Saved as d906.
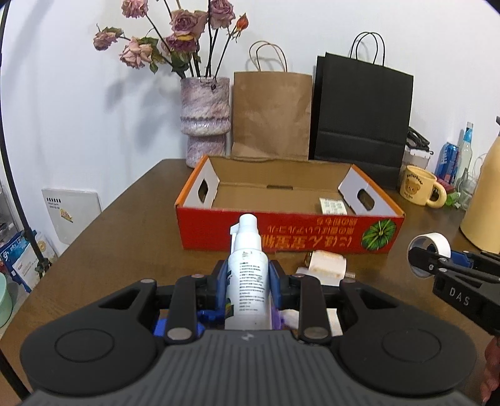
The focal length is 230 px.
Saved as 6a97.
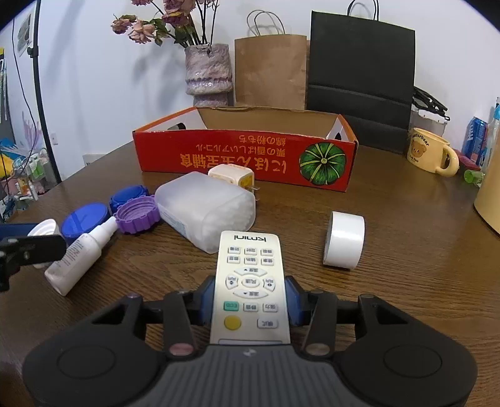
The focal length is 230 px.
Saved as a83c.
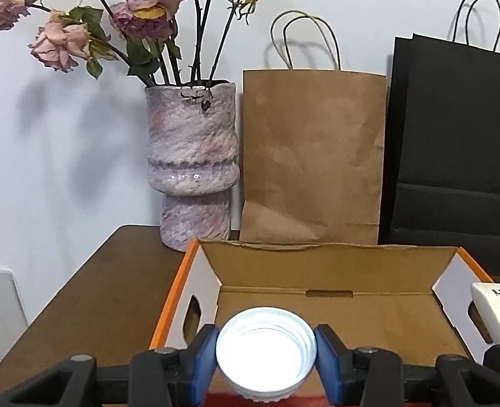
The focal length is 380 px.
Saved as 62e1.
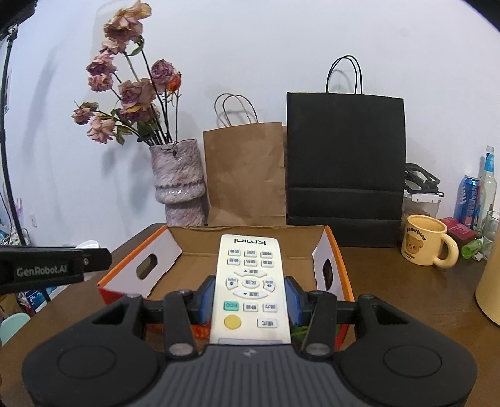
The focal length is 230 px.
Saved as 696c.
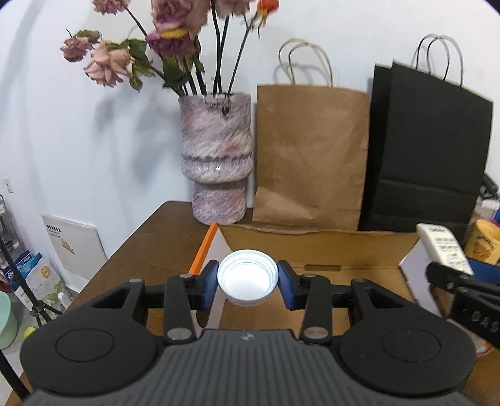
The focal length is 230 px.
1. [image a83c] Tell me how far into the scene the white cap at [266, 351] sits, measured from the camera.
The white cap at [266, 351] sits about 13.1 centimeters away.
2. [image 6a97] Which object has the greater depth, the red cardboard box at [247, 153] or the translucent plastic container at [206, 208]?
The red cardboard box, it's more distant.
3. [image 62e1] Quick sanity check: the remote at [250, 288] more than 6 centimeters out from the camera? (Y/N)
Y.
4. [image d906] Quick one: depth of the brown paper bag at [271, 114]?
I'd estimate 55.5 centimeters.
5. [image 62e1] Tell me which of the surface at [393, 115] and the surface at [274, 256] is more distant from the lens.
That's the surface at [393, 115].
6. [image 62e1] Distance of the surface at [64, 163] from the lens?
Maybe 75.7 centimeters.
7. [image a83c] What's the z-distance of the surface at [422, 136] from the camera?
About 45.6 centimeters.
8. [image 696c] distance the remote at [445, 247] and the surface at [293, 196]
About 30.0 centimeters apart.
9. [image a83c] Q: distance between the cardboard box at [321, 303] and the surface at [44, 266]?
About 62.1 centimeters apart.
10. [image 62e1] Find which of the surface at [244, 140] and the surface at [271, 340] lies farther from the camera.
The surface at [244, 140] is the farther one.
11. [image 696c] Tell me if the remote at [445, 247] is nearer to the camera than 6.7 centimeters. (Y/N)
N.
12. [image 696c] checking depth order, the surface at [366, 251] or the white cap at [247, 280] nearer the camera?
The white cap at [247, 280] is closest.
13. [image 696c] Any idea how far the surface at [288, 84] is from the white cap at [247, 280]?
Roughly 39.2 centimeters.
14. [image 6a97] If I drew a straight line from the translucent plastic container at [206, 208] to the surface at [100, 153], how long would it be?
Around 113.0 centimeters, point to point.
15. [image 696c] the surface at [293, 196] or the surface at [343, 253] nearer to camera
Looks like the surface at [343, 253].
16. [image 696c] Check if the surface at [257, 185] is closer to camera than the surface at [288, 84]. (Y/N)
N.
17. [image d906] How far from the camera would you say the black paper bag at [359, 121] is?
That's 49.6 centimeters.
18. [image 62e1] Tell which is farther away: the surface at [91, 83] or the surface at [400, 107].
Probably the surface at [91, 83].
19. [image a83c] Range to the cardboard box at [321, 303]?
The camera is 43.6 centimeters from the cardboard box at [321, 303].
